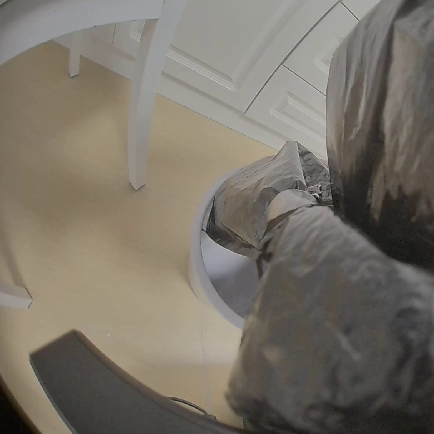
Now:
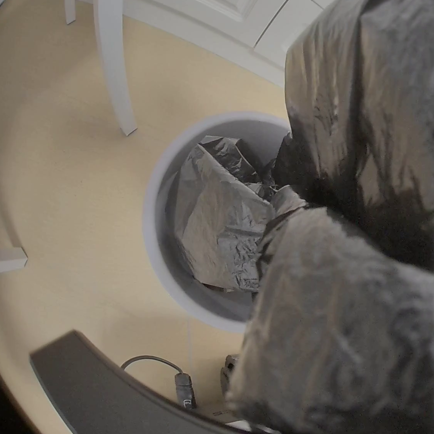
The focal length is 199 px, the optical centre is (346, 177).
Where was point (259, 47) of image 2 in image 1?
[249, 112]
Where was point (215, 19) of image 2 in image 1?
[211, 88]
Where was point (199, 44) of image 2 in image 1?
[195, 109]
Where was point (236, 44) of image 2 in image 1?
[228, 110]
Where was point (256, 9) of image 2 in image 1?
[248, 80]
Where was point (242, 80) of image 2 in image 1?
[234, 141]
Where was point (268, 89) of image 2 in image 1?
[257, 148]
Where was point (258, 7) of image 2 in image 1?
[249, 78]
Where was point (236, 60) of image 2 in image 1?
[228, 124]
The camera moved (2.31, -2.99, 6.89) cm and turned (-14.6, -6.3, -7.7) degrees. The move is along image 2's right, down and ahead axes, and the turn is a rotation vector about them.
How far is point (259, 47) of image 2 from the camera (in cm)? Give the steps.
In image 1: (249, 112)
Lens distortion: too large to triangulate
Estimated depth ≈ 38.3 cm
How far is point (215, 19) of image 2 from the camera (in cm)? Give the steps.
In image 1: (211, 88)
Lens distortion: too large to triangulate
Estimated depth ≈ 29.7 cm
